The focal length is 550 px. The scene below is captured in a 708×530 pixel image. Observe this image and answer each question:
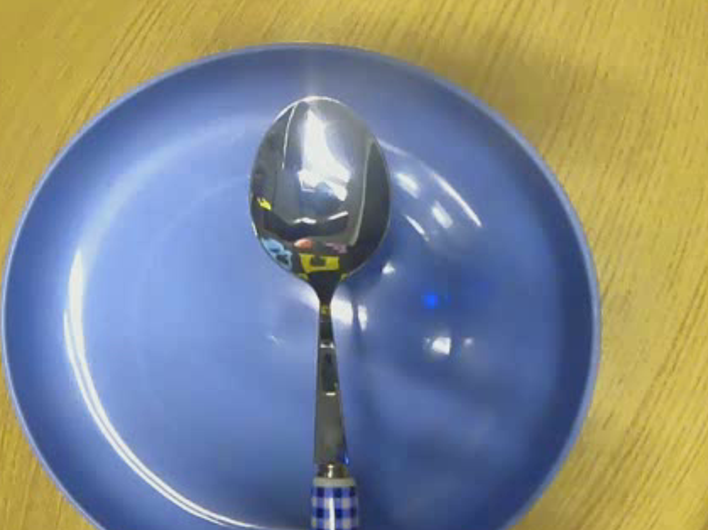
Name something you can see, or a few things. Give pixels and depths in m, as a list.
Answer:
- blue plate [191,417]: 0.189 m
- round wooden bench [681,248]: 0.185 m
- spoon [321,189]: 0.152 m

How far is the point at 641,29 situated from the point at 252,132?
17.0 centimetres

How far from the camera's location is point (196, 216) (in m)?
0.19

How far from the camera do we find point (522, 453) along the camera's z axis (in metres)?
0.16

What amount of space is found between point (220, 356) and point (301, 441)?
0.149 feet

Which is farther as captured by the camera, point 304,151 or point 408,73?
point 408,73

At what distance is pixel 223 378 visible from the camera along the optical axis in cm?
19.0

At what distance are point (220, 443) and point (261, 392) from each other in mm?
27

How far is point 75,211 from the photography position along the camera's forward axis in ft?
0.60

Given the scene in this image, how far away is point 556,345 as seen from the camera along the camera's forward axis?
0.17 metres

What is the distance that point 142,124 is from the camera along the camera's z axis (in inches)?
7.09

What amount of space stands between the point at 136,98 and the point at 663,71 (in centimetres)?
20.1

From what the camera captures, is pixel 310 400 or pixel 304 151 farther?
pixel 310 400

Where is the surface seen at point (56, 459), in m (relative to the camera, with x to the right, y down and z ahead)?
(-0.110, 0.077, 0.170)

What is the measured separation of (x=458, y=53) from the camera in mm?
201

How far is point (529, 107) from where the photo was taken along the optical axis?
196mm

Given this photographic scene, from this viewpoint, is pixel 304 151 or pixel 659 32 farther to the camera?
pixel 659 32

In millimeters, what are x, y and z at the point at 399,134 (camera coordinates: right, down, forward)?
(16, -53, 189)
